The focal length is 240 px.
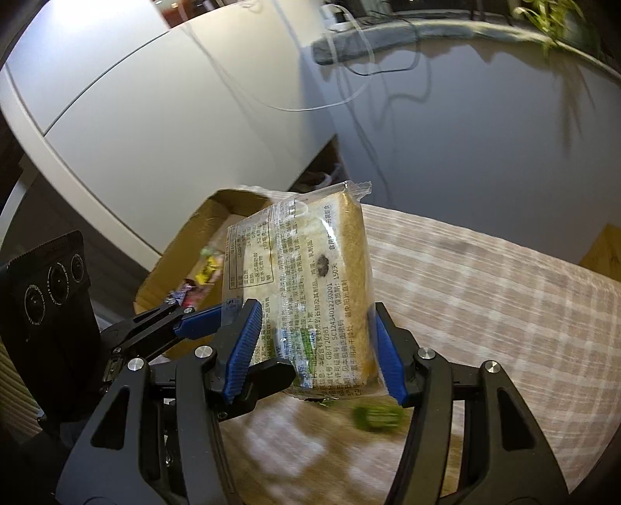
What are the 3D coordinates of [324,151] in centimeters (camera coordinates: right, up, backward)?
(4.5, 31.9, -77.4)

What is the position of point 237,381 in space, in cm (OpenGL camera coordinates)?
(-2.6, -4.8, -7.3)

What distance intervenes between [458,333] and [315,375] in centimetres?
16.3

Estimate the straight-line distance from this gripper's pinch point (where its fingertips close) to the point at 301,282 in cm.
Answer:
2.0

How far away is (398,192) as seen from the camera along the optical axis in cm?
79.5

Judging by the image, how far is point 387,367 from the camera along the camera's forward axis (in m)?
0.081

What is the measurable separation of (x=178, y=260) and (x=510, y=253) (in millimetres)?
491

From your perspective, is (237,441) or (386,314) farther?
(237,441)

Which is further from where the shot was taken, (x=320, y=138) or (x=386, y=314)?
(x=320, y=138)

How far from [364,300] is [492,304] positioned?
0.580ft

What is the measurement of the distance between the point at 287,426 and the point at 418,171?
0.723 m

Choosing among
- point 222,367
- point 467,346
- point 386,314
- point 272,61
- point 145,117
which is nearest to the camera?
point 222,367

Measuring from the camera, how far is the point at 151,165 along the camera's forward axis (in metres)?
0.353

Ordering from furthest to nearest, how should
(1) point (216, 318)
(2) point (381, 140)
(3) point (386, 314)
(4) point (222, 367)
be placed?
1. (2) point (381, 140)
2. (1) point (216, 318)
3. (3) point (386, 314)
4. (4) point (222, 367)

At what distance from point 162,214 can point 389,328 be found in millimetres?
453

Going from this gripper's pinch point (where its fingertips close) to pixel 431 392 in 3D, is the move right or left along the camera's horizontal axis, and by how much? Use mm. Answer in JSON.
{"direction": "right", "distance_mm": 34}

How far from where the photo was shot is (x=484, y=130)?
1.373 feet

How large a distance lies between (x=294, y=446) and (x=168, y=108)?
21.50 inches

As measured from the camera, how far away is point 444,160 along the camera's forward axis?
0.572 meters

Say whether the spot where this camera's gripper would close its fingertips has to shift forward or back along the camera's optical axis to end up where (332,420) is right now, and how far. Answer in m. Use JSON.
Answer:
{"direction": "forward", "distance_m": 0.054}

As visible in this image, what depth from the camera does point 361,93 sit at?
0.555 meters

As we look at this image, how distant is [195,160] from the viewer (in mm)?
421

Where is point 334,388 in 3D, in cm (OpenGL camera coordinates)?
(1.1, -6.8, -9.9)

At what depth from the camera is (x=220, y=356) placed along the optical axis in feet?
0.244

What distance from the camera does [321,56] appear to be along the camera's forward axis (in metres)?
0.491

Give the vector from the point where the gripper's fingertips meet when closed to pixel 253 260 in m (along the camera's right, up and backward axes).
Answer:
(-0.037, 0.027, -0.016)

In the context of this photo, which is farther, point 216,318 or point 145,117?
point 145,117
